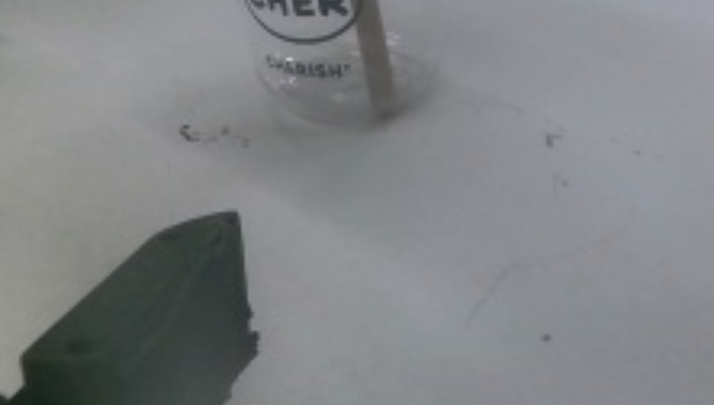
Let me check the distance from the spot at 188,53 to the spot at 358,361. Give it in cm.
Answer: Roughly 19.2 cm
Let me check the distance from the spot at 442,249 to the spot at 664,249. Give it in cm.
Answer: Roughly 6.3 cm
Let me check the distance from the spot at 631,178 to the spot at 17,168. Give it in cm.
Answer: Roughly 21.0 cm
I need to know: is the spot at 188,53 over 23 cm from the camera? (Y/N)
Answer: Y
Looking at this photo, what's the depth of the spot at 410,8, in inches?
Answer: Roughly 9.2 in
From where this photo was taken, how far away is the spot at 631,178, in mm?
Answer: Roughly 213 mm
